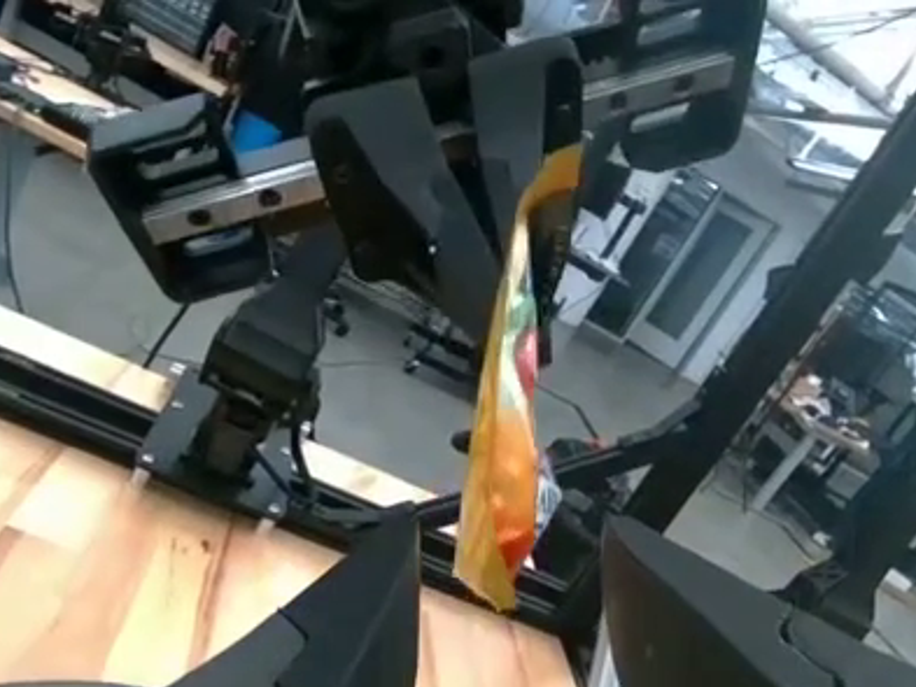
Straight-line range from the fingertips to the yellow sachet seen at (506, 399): 0.9 inches.
